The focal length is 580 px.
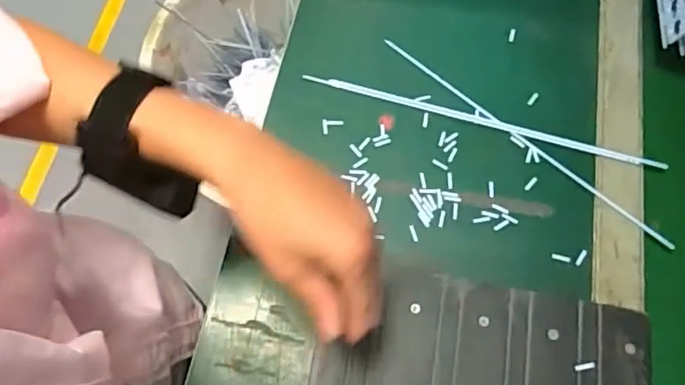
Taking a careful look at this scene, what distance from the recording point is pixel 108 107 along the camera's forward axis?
0.994ft

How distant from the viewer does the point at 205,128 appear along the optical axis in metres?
0.308

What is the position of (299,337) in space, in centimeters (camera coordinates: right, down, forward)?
(-3.4, 11.2, 46.3)

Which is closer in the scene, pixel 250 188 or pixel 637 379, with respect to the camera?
pixel 250 188

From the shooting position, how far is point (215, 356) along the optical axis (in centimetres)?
45.7

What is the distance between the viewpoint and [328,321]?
0.328m

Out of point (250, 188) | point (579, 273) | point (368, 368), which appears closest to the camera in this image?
point (250, 188)

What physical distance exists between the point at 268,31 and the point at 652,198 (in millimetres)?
671

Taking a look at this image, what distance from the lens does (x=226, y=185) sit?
0.303 meters

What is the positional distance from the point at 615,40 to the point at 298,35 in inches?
12.27

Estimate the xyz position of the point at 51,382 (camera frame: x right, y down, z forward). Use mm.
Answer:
(-111, 72, 229)

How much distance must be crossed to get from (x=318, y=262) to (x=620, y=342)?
10.87 inches

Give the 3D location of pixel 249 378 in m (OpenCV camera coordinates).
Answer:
(-0.070, 0.140, 0.454)

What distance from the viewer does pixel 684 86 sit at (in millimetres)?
556

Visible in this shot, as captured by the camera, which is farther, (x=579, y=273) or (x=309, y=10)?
(x=309, y=10)

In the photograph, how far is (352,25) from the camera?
0.559 metres

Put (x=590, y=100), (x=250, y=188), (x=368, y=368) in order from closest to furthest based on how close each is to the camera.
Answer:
(x=250, y=188), (x=368, y=368), (x=590, y=100)

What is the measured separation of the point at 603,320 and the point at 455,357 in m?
0.119

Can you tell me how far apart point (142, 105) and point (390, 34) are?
314mm

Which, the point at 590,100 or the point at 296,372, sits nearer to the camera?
the point at 296,372

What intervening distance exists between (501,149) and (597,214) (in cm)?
9.8

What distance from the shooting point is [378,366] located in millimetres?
437

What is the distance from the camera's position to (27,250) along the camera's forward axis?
26.6 cm
